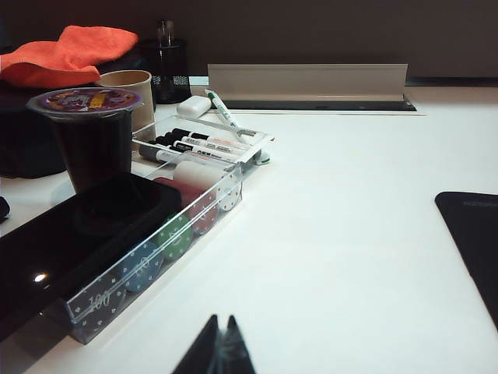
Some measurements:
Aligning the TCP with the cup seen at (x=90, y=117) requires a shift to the left.
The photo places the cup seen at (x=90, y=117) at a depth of 11.2 in.
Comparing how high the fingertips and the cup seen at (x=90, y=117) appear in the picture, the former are lower.
